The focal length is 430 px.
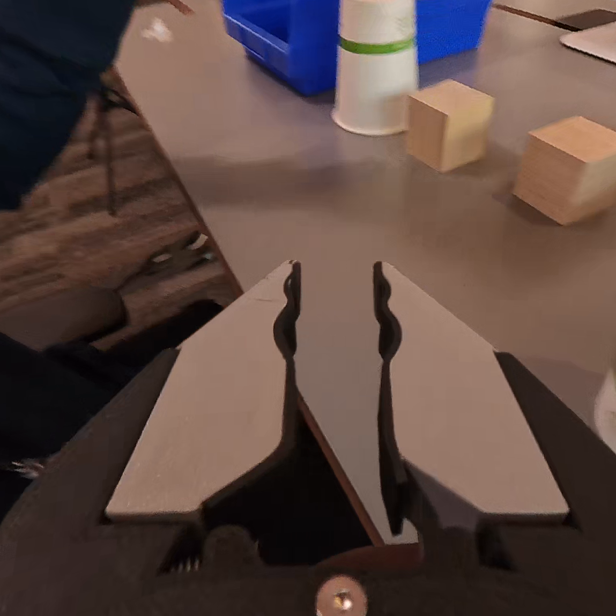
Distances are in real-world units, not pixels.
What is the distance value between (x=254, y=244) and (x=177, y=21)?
65.4cm

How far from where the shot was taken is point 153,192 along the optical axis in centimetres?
185.9

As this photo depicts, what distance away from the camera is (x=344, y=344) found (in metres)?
0.254

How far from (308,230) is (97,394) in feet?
0.642

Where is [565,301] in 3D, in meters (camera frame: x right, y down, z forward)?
(0.162, -0.005, 0.257)

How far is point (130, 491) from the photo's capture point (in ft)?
0.223

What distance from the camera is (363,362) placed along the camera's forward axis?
0.801 ft

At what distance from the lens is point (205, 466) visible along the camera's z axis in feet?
0.233

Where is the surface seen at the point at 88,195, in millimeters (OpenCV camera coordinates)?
(-915, -480, 1899)

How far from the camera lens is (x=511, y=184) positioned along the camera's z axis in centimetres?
34.6

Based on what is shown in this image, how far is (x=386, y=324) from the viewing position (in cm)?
10.5

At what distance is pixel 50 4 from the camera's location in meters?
0.281

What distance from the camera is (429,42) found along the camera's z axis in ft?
1.706

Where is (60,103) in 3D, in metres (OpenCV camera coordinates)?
(-0.174, -0.147, 0.322)
